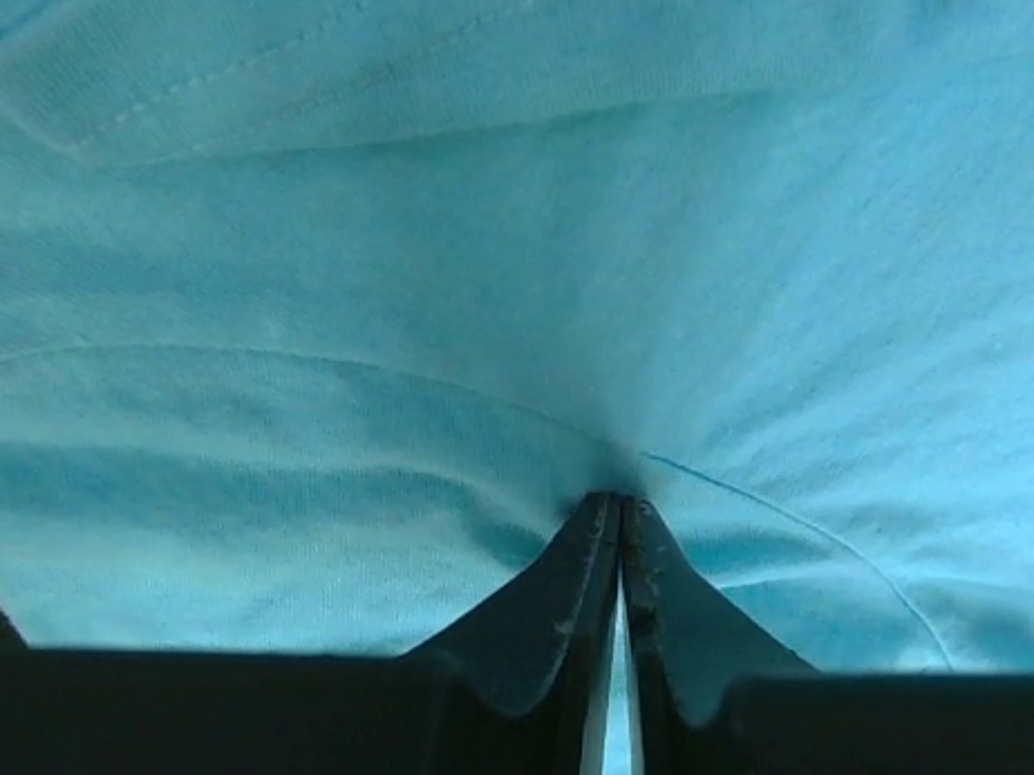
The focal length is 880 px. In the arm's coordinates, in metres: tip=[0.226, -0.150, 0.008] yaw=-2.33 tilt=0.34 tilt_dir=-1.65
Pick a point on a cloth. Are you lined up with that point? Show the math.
Cloth: pixel (865, 213)
Where the gripper would land: (604, 504)
Gap right in the image ≈ 0.041 m
Gap up in the image ≈ 0.050 m
Image right, in the arm's axes = (cos(yaw), sin(yaw)) = (cos(-2.33), sin(-2.33)) = (-0.688, -0.725)
Image up, in the arm's axes = (-sin(yaw), cos(yaw)) = (0.725, -0.688)
Move = gap right · image right + gap up · image up = 0.041 · (-0.688, -0.725) + 0.050 · (0.725, -0.688) = (0.008, -0.064) m
New position = tip + move = (0.226, -0.150) + (0.008, -0.064) = (0.234, -0.214) m
Length of the move = √(0.008² + (-0.064)²) = 0.064 m
Lined up (within 0.02 m)? 0.064 ≥ 0.02, so no
